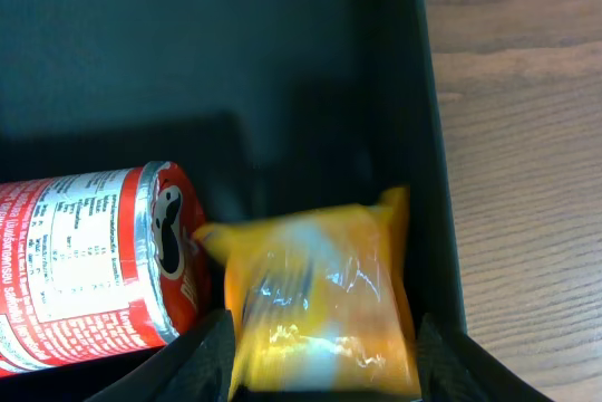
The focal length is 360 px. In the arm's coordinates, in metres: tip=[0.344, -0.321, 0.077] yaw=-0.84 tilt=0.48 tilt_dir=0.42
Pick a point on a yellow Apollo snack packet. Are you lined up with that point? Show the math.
Yellow Apollo snack packet: pixel (317, 302)
Spot straight below the gripper: (312, 312)
Offset right in the image ≈ 0.001 m
Offset up in the image ≈ 0.003 m
Image right, in the arm's axes = (cos(yaw), sin(yaw)) = (cos(-0.84), sin(-0.84)) = (0.667, -0.745)
Image up, in the arm's axes = (-sin(yaw), cos(yaw)) = (0.745, 0.667)
Move = offset right × image right + offset up × image up = 0.001 × (0.667, -0.745) + 0.003 × (0.745, 0.667) = (0.003, 0.001) m
Target = tip + move = (0.344, -0.321) + (0.003, 0.001) = (0.347, -0.320) m
Length of the move = √(0.003² + 0.001²) = 0.003 m
Lined up (within 0.02 m)? 0.003 < 0.02, so yes
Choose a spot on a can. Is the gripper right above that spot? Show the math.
Can: pixel (87, 280)
Spot straight below the gripper: (312, 312)
Offset right in the image ≈ -0.062 m
Offset up in the image ≈ 0.011 m
Image right, in the arm's axes = (cos(yaw), sin(yaw)) = (cos(-0.84), sin(-0.84)) = (0.667, -0.745)
Image up, in the arm's axes = (-sin(yaw), cos(yaw)) = (0.745, 0.667)
Move = offset right × image right + offset up × image up = -0.062 × (0.667, -0.745) + 0.011 × (0.745, 0.667) = (-0.033, 0.054) m
Target = tip + move = (0.344, -0.321) + (-0.033, 0.054) = (0.311, -0.267) m
Length of the move = √((-0.033)² + 0.054²) = 0.063 m
Lined up (within 0.02 m)? 0.063 ≥ 0.02, so no
